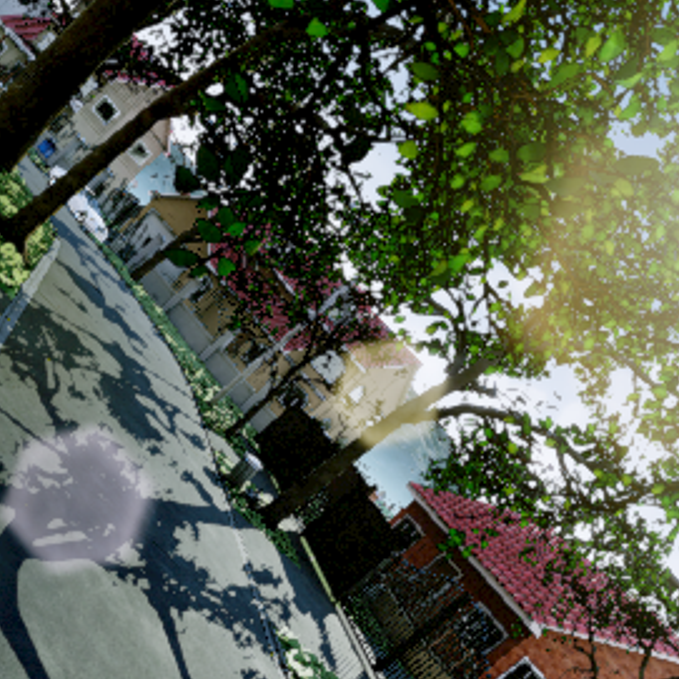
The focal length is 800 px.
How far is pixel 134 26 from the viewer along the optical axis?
325 inches

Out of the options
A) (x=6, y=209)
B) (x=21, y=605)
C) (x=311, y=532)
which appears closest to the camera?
(x=21, y=605)

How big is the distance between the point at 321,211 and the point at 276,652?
9303 mm

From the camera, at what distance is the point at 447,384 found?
71.2 feet

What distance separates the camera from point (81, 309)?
71.2 feet

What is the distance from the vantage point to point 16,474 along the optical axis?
9.24 metres

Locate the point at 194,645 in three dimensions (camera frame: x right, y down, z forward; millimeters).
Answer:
(-1968, 4107, 10105)

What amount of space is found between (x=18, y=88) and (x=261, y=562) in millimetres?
12176

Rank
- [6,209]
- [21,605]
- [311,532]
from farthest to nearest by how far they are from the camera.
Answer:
1. [311,532]
2. [6,209]
3. [21,605]

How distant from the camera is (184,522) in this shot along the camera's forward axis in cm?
1435

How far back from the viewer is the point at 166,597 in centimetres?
1055

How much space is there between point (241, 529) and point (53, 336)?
619 centimetres

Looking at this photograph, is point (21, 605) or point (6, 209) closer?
point (21, 605)

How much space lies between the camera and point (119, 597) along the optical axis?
359 inches

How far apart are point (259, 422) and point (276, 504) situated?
670 inches

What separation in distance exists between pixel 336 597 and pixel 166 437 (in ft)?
21.5

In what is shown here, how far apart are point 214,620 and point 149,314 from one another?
25.4 m

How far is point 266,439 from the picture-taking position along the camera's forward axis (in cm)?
3248

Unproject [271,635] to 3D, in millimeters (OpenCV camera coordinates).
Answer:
(-1274, 5409, 13904)

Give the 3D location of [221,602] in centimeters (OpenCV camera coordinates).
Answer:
(-199, 438, 1263)

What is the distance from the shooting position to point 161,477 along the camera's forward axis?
15.4 meters

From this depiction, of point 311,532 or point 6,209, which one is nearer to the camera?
point 6,209
